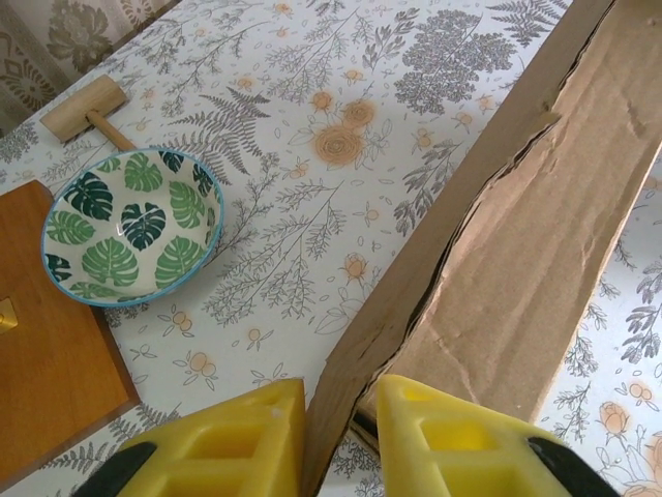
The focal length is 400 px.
Is the surface at (578, 225) nearer to the camera than the surface at (96, 429), or the other way round? surface at (578, 225)
distance camera the surface at (451, 471)
(in cm) Number only. 6
Kindly provide the distance between the surface at (451, 471) and the surface at (638, 32). (in cm) Number only. 22
Estimate how far the surface at (231, 393) lies from the surface at (557, 198) in the physical scene. (in cm) Number only. 23
